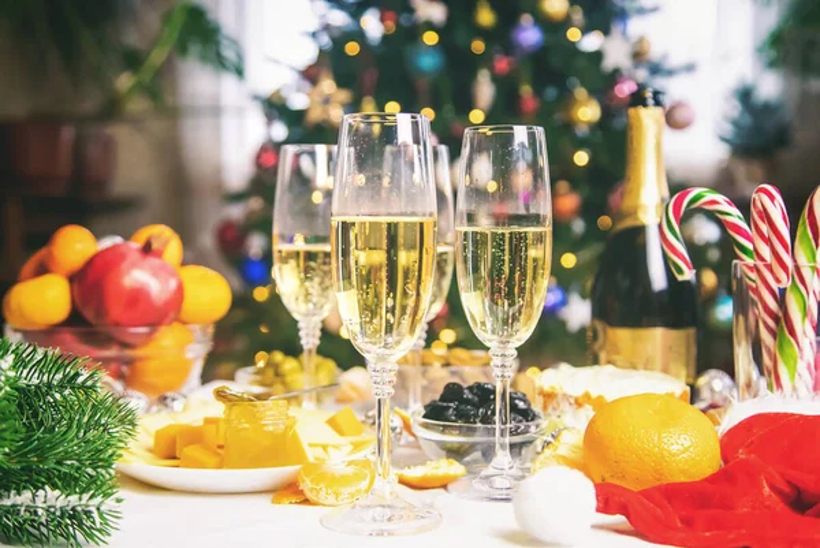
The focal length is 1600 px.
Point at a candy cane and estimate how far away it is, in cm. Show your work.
Pixel: (771, 272)
Edge pixels: (768, 185), (779, 390)
Span in the image = √((779 − 768)² + (390 − 185)²) = 205 px
Physical span ≈ 13.9 cm
Depth = focal length × physical span / span in the image = 1600 × 13.9 / 205 = 108.5 cm
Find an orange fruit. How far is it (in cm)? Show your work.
Pixel: (649, 442)
Edge pixels: (584, 443), (719, 442)
Span in the image = √((719 − 584)² + (443 − 442)²) = 135 px
Physical span ≈ 8.2 cm
Depth = focal length × physical span / span in the image = 1600 × 8.2 / 135 = 97.2 cm
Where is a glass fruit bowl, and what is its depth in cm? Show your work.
Pixel: (134, 353)
Edge pixels: (6, 334), (202, 361)
Span in the image = √((202 − 6)² + (361 − 334)²) = 198 px
Physical span ≈ 15.9 cm
Depth = focal length × physical span / span in the image = 1600 × 15.9 / 198 = 128.5 cm
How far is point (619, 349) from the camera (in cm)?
128.6
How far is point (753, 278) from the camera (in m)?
1.07
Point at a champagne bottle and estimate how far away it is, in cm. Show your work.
Pixel: (641, 267)
Edge pixels: (641, 89), (644, 368)
Span in the image = √((644 − 641)² + (368 − 89)²) = 279 px
Physical span ≈ 23.2 cm
Depth = focal length × physical span / span in the image = 1600 × 23.2 / 279 = 133.0 cm
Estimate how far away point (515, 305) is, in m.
1.02
